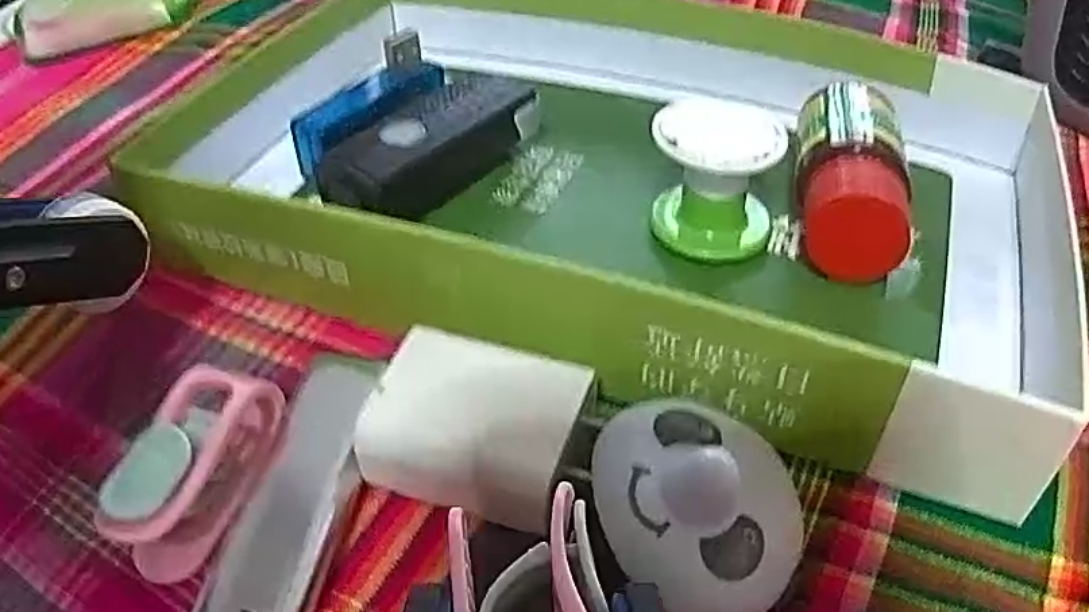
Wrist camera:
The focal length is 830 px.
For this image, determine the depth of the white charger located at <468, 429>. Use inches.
approx. 6.0 inches
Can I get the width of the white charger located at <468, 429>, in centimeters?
approx. 3.8 centimeters
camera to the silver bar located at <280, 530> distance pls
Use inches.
approx. 6.0 inches
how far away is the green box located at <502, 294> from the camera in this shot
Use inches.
approx. 6.6 inches
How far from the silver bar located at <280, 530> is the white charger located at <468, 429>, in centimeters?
approx. 4.1 centimeters
